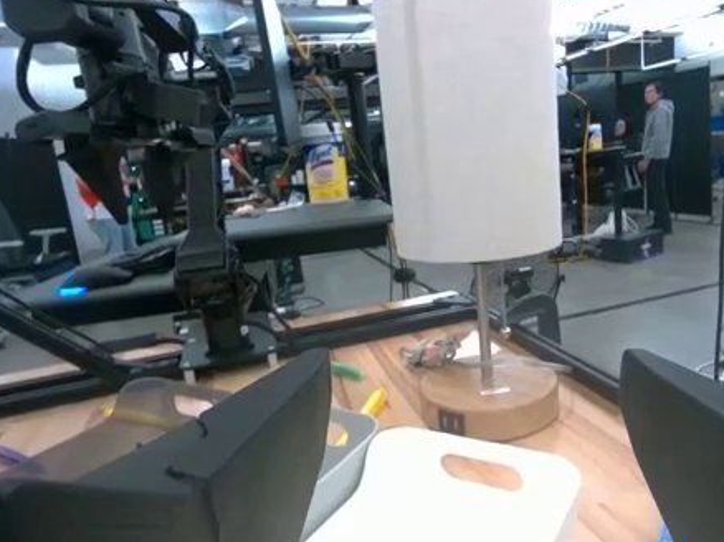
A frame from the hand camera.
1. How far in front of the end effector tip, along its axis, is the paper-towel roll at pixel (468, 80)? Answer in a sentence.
The approach-axis offset between the TCP and the paper-towel roll at pixel (468, 80) is 0.328 metres.
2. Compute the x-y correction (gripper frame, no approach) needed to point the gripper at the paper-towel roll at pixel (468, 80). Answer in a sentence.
To center the paper-towel roll at pixel (468, 80) on the tool axis, the gripper moves 0.019 metres right and 0.057 metres up.
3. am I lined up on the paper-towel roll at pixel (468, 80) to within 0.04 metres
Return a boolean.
false
